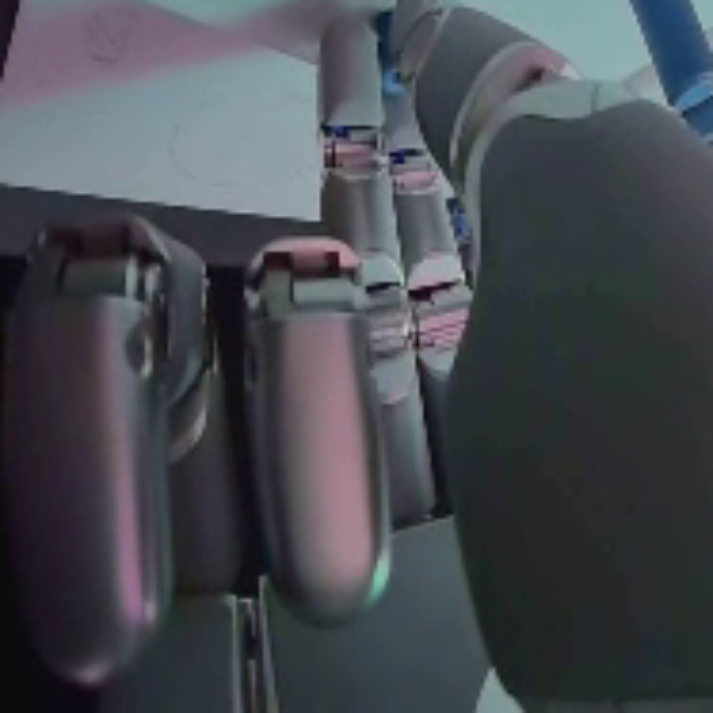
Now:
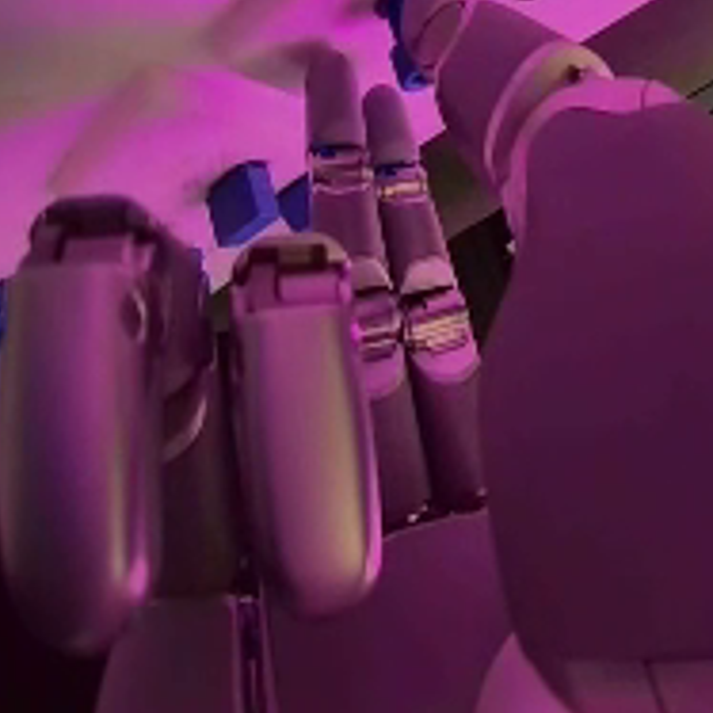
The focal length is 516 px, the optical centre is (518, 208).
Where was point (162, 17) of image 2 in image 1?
out of view
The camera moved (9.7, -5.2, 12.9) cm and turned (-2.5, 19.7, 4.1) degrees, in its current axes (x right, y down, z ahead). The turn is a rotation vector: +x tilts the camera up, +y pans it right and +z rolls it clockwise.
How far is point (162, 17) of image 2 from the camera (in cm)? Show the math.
In image 1: out of view, so can't triangulate
Estimated depth ≈ 9.2 cm
